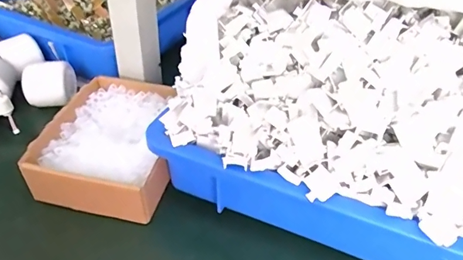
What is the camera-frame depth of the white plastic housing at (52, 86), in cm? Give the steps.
Edge pixels: (21, 83), (77, 83)
Physical span across the line of sight ≈ 7.4 cm
Apparent span = 77 - 21 = 56 px
Focal length ≈ 420 px
Depth = focal length × physical span / apparent span = 420 × 7.4 / 56 = 55.5 cm
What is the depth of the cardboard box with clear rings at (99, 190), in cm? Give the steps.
Edge pixels: (17, 163), (167, 164)
Physical span across the line of sight ≈ 17.1 cm
Apparent span = √((167 - 17)² + (164 - 163)²) = 150 px
Depth = focal length × physical span / apparent span = 420 × 17.1 / 150 = 47.9 cm
